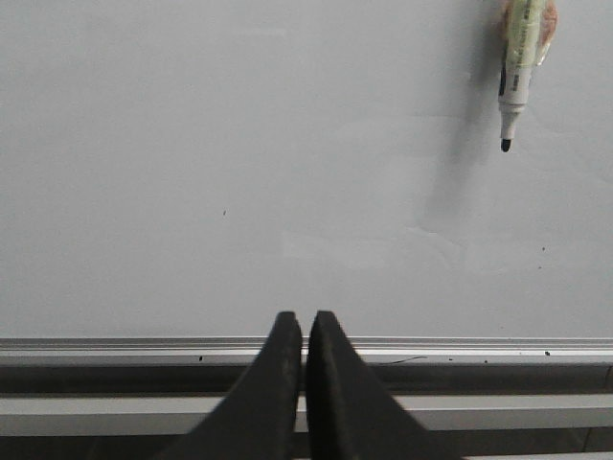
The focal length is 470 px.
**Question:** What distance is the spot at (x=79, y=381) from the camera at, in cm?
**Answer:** 31.8 cm or so.

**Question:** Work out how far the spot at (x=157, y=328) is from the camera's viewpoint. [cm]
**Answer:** It's about 30.2 cm away.

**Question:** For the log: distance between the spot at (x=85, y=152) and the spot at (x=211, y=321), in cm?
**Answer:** Just about 12.6 cm.

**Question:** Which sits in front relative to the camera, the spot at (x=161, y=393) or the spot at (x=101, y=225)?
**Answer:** The spot at (x=101, y=225).

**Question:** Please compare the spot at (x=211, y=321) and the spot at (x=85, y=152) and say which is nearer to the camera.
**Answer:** That's the spot at (x=85, y=152).

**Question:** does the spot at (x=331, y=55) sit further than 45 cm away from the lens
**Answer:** nope

